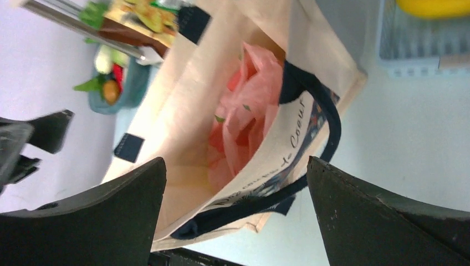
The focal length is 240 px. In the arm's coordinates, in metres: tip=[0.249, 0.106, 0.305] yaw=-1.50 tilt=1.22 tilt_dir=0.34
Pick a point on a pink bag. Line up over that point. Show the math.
Pink bag: pixel (247, 108)
Going straight down, the gripper lands at: (346, 179)
Offset right in the picture ≈ -0.085 m
Offset up in the picture ≈ 0.094 m
Picture right, in the arm's axes = (cos(yaw), sin(yaw)) = (cos(-1.50), sin(-1.50)) = (0.071, -0.997)
Picture up, in the arm's axes = (-sin(yaw), cos(yaw)) = (0.997, 0.071)
Move = offset right × picture right + offset up × picture up = -0.085 × (0.071, -0.997) + 0.094 × (0.997, 0.071) = (0.088, 0.091) m
Target = tip + move = (0.249, 0.106) + (0.088, 0.091) = (0.337, 0.197) m
Length of the move = √(0.088² + 0.091²) = 0.127 m
Lined up before the move (within 0.02 m)? 0.127 ≥ 0.02, so no
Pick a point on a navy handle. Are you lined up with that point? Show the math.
Navy handle: pixel (208, 221)
Going straight down, the gripper lands at: (346, 179)
Offset right in the picture ≈ -0.093 m
Offset up in the picture ≈ -0.050 m
Picture right, in the arm's axes = (cos(yaw), sin(yaw)) = (cos(-1.50), sin(-1.50)) = (0.071, -0.997)
Picture up, in the arm's axes = (-sin(yaw), cos(yaw)) = (0.997, 0.071)
Move = offset right × picture right + offset up × picture up = -0.093 × (0.071, -0.997) + (-0.050) × (0.997, 0.071) = (-0.056, 0.089) m
Target = tip + move = (0.249, 0.106) + (-0.056, 0.089) = (0.193, 0.195) m
Length of the move = √((-0.056)² + 0.089²) = 0.105 m
Lined up (within 0.02 m)? 0.105 ≥ 0.02, so no
